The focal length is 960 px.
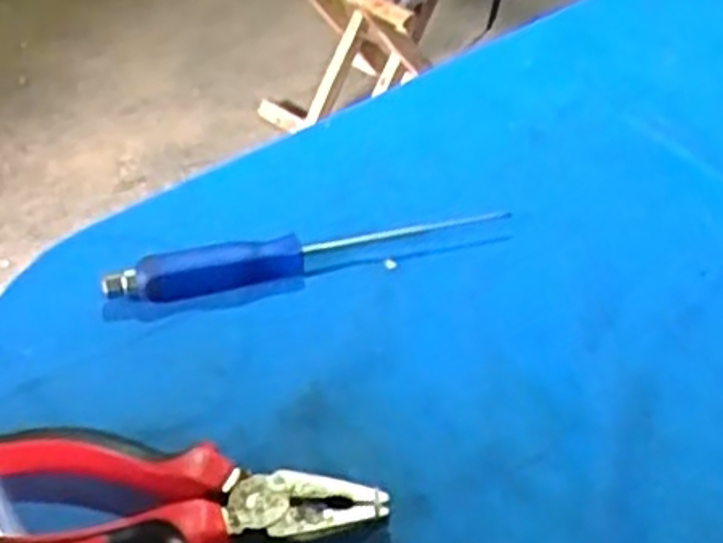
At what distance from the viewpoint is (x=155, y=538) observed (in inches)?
13.12

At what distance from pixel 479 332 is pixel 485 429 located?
51 mm

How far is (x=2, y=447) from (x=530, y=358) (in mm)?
215

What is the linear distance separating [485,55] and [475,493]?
1.019 feet

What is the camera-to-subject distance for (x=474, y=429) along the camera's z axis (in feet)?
1.26

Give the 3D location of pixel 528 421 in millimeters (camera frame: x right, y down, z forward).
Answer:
(67, 60, 387)

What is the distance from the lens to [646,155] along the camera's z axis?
502mm

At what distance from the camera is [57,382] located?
1.329 ft

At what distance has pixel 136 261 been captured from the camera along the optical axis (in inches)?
16.96

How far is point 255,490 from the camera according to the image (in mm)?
346

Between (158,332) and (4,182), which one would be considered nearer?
(158,332)

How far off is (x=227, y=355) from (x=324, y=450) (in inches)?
2.54

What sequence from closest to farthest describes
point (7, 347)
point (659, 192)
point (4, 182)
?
point (7, 347) < point (659, 192) < point (4, 182)

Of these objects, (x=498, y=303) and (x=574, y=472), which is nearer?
(x=574, y=472)

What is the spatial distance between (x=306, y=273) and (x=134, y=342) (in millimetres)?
84

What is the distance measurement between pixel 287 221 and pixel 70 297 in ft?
0.35

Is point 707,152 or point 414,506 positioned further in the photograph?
point 707,152

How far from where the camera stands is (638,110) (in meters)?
0.53

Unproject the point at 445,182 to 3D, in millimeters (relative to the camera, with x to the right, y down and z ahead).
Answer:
(41, -44, 473)

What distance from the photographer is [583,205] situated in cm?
47.9

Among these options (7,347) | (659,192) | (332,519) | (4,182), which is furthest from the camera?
(4,182)

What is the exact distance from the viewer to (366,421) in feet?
1.26

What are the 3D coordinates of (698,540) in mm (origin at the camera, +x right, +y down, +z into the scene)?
(120, 96, 349)
